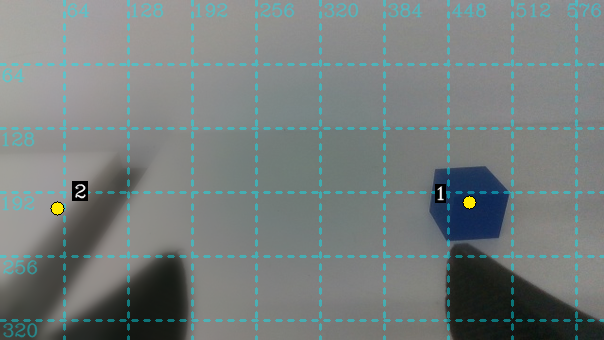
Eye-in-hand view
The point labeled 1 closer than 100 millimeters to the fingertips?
No.

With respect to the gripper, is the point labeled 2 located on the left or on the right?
Left.

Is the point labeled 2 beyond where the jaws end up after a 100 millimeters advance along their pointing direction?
Yes.

